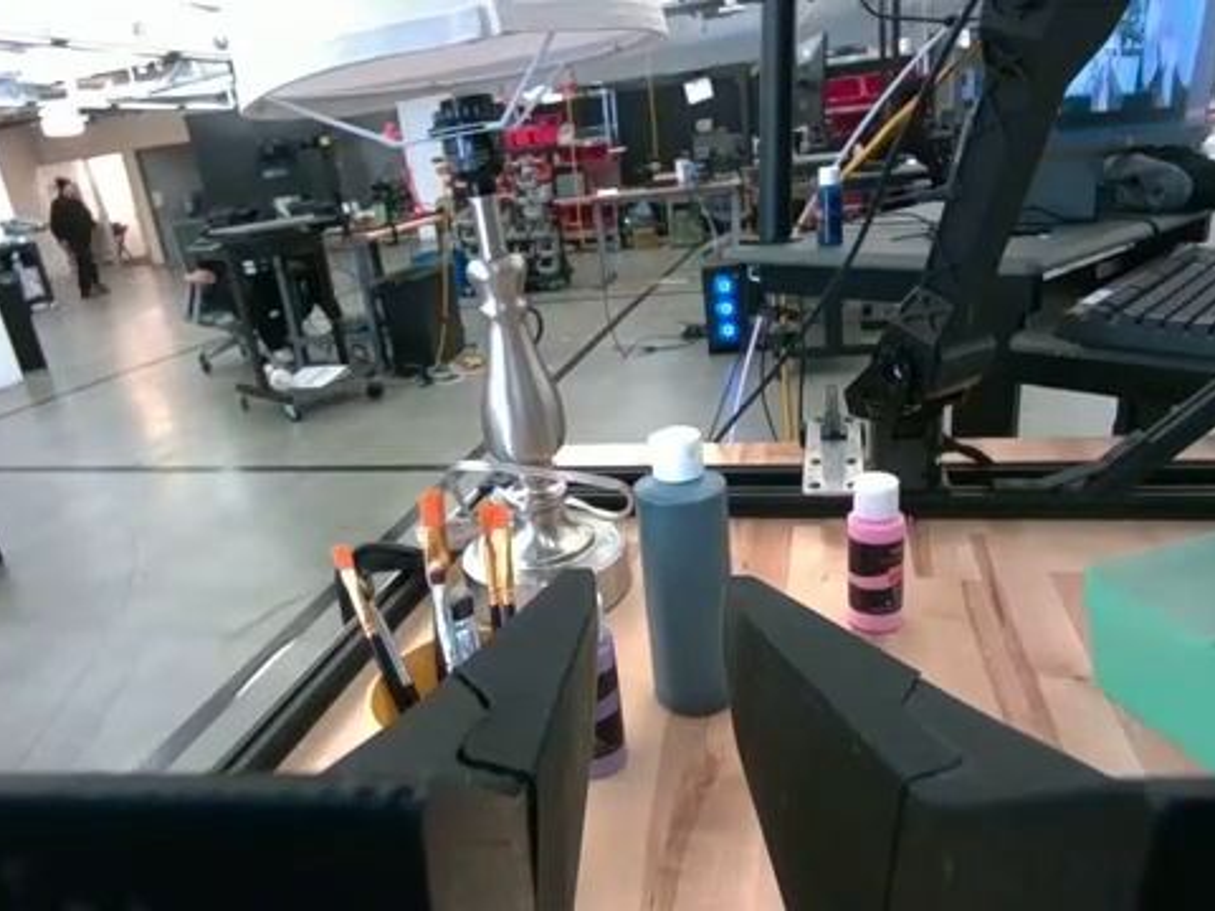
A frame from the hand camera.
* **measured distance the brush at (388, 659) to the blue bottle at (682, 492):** 0.167 m.
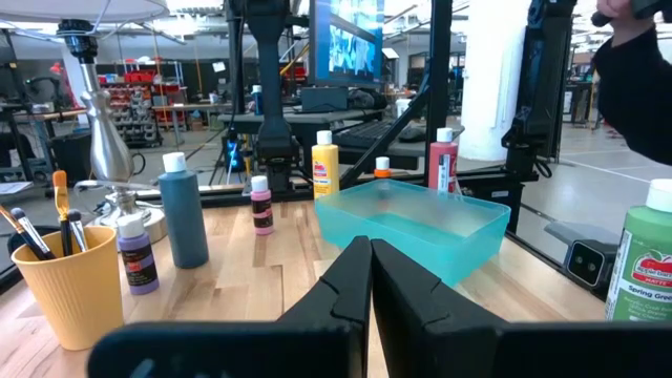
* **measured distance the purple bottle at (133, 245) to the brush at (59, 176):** 0.118 m.
